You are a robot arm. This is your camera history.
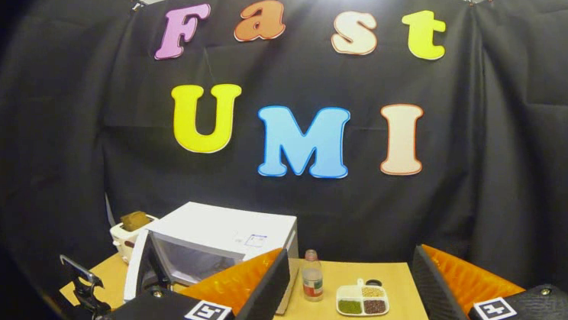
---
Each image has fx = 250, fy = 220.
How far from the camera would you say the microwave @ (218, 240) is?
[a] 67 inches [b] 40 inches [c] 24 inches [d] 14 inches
c
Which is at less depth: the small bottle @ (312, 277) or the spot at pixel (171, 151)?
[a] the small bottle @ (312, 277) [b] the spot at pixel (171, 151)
a
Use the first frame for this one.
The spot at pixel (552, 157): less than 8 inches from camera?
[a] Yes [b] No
b
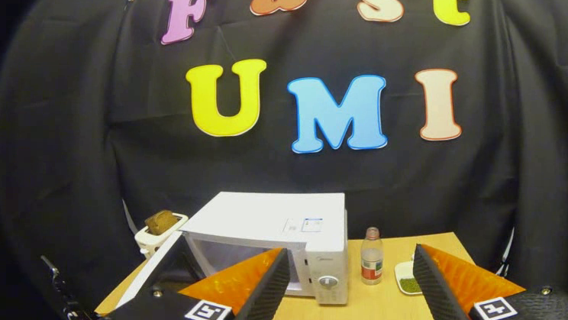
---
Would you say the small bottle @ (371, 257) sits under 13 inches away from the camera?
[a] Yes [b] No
b
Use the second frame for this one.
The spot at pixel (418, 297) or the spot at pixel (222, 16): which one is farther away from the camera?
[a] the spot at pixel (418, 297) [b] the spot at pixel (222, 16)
b
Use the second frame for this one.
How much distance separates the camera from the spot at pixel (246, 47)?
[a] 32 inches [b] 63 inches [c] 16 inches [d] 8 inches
a
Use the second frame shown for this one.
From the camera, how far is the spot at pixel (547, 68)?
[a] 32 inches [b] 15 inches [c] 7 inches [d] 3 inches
b
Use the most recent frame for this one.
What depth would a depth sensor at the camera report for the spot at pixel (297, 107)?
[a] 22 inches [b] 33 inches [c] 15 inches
b
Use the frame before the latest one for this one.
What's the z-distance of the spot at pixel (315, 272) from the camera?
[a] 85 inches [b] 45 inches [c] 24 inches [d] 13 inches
c
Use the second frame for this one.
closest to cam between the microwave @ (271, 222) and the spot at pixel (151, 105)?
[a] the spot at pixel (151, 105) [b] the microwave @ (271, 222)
b
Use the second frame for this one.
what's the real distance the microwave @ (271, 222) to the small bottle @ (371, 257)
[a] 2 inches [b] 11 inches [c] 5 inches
b
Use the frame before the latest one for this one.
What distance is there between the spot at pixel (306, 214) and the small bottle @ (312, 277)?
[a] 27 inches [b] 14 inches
b
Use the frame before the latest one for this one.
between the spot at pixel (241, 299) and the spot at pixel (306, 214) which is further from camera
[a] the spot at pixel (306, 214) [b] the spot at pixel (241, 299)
a
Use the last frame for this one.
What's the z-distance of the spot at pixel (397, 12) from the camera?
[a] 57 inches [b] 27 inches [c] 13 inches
b
